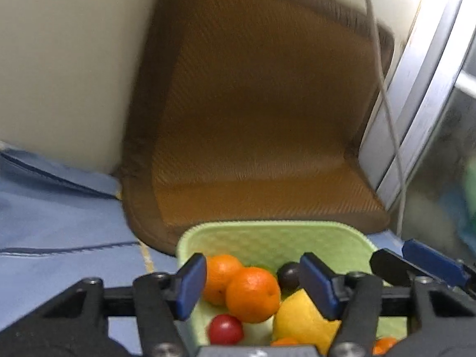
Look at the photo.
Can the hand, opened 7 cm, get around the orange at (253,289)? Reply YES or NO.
YES
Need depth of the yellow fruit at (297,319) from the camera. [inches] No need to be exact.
It's about 7 in away.
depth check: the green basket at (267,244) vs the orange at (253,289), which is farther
The green basket is farther.
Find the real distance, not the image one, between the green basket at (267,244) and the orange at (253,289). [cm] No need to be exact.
approx 7 cm
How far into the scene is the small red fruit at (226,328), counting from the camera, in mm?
186 mm, roughly.
